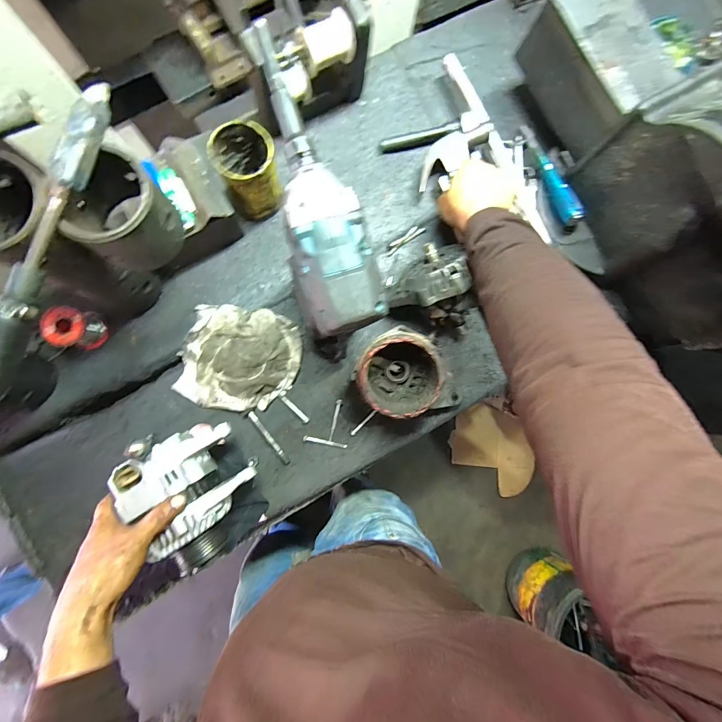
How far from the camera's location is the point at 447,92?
1.863 ft

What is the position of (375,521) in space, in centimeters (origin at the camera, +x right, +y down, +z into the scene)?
(2.3, 26.2, 57.3)

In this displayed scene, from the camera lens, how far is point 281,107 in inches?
11.28

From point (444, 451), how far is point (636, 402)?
1119 mm

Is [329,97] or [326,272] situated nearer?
[326,272]

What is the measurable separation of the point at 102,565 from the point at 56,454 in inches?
8.80

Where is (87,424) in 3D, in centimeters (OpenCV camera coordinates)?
(-38.8, 9.0, 50.0)

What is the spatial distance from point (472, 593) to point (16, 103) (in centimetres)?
153.5

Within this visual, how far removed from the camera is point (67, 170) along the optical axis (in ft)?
0.950

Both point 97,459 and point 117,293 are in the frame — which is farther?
point 97,459

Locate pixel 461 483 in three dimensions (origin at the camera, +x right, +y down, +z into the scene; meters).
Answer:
(0.370, 0.450, 1.296)

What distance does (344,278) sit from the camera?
262 mm

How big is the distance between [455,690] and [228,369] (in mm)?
436

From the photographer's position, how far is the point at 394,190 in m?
0.555

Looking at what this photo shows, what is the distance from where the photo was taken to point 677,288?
0.482 meters

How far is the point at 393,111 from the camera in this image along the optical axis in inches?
22.00

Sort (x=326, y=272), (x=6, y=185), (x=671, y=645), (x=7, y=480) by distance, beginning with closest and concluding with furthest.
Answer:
(x=671, y=645) → (x=326, y=272) → (x=6, y=185) → (x=7, y=480)

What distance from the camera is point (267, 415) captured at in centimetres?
53.6

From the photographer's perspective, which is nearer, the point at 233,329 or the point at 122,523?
the point at 122,523

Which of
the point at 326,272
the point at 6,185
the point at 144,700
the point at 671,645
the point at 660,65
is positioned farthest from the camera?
the point at 144,700

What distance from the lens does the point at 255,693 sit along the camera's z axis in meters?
0.262

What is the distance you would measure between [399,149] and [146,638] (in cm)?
144.0

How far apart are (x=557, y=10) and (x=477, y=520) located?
132.4cm
